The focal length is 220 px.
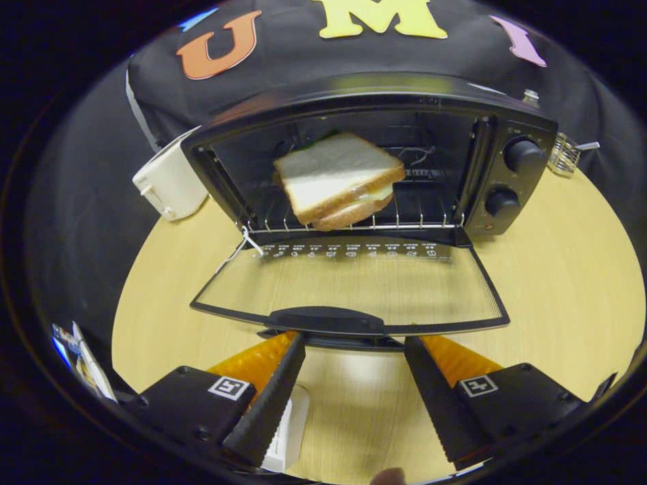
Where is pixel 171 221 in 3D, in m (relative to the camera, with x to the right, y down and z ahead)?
(-0.359, -0.057, 0.417)

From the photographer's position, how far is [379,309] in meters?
0.181

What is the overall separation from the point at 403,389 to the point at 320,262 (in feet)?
0.546

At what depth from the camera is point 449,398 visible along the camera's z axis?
54 millimetres

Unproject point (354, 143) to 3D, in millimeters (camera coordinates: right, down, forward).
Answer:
(29, -121, 208)

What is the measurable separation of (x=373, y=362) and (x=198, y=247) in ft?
1.016

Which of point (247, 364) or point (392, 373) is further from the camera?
point (392, 373)

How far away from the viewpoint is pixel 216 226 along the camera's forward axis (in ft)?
1.128

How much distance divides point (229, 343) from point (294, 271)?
118mm

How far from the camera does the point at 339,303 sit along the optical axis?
0.194 metres

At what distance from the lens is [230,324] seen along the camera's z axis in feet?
0.682

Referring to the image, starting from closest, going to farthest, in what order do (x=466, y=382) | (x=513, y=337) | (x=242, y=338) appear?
(x=466, y=382)
(x=513, y=337)
(x=242, y=338)

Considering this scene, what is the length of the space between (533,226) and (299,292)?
13.08 inches

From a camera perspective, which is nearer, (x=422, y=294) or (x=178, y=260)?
(x=422, y=294)

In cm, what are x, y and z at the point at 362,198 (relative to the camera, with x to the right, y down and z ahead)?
(3.2, -4.1, 17.4)

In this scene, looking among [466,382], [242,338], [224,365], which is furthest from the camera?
[242,338]

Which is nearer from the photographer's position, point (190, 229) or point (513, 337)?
point (513, 337)

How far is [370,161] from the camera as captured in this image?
7.19 inches

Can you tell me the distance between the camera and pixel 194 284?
0.851 ft

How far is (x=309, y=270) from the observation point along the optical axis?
9.12 inches

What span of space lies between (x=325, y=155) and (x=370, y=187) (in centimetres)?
7.2

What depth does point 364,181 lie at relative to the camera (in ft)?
0.558

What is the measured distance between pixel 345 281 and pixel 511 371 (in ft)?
0.570
